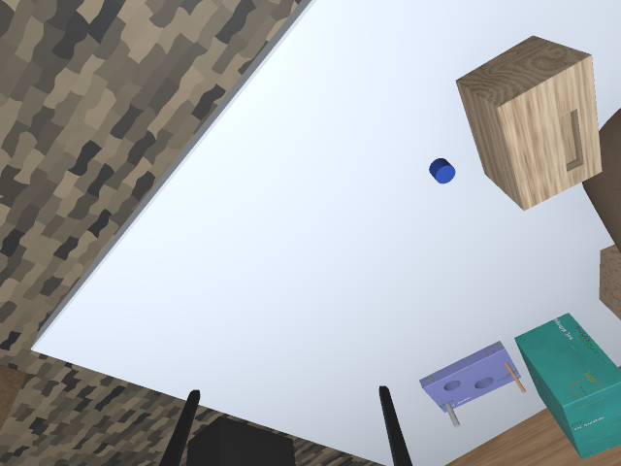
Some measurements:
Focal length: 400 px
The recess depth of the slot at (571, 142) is 7 millimetres.
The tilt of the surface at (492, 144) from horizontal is 90 degrees.
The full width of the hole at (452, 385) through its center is 22 millimetres.
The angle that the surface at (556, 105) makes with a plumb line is 90 degrees.
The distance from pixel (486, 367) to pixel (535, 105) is 358 millimetres.
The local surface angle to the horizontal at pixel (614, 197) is 73 degrees.
